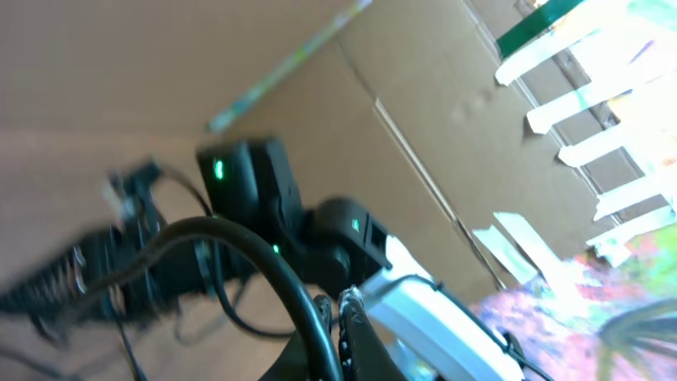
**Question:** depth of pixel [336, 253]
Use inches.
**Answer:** It's about 10.3 in away.

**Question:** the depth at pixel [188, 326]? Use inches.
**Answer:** It's 23.6 in away.

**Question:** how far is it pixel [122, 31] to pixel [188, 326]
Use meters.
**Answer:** Looks like 0.495 m.

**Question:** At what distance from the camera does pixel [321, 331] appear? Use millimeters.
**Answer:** Close to 62 mm.

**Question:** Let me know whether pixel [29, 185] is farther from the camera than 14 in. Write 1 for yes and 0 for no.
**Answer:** 1

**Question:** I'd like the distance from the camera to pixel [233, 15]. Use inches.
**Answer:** Its depth is about 25.6 in.

